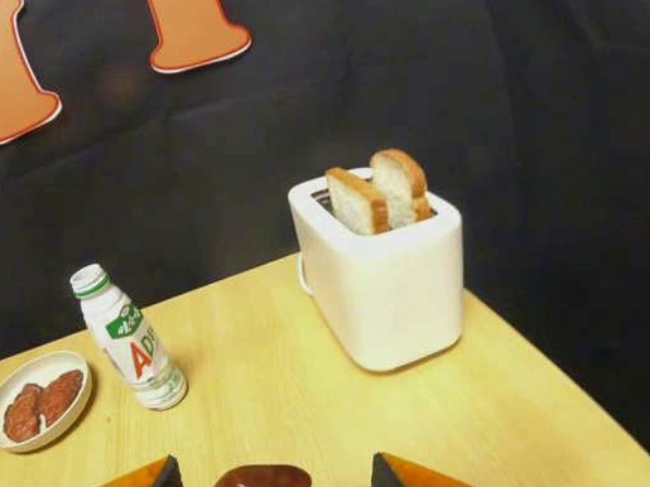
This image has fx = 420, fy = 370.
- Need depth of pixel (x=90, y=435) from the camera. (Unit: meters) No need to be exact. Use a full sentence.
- The distance between the lens and pixel (x=90, y=435) is 0.37 m.
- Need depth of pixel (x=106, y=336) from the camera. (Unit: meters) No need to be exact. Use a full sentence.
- The distance between the lens and pixel (x=106, y=336) is 0.35 m.
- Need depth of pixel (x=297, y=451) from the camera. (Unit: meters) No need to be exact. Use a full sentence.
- The distance between the lens and pixel (x=297, y=451) is 0.33 m.
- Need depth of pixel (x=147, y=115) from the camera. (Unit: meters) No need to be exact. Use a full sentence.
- The distance between the lens and pixel (x=147, y=115) is 0.59 m.
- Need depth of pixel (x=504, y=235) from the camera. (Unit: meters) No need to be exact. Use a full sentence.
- The distance between the lens and pixel (x=504, y=235) is 0.88 m.
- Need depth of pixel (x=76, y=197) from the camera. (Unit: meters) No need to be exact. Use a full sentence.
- The distance between the lens and pixel (x=76, y=197) is 0.60 m.
